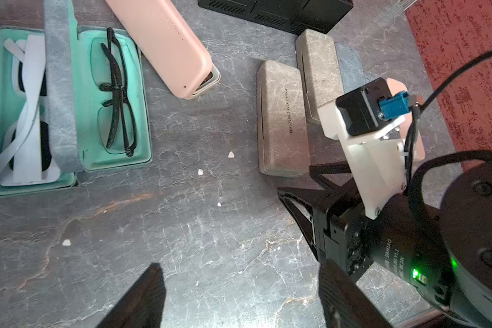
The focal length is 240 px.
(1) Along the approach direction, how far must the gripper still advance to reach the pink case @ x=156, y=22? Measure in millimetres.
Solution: That'd be 229 millimetres.
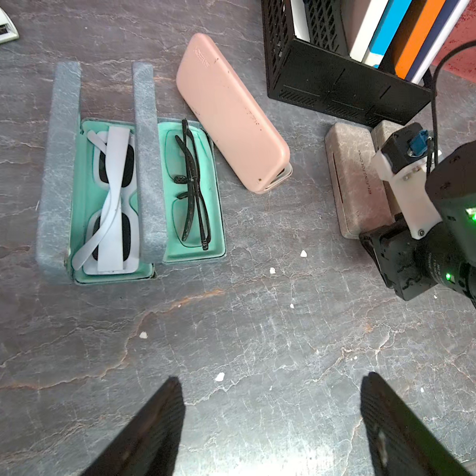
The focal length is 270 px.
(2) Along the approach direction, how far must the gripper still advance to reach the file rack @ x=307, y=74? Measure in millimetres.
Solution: That'd be 369 millimetres.
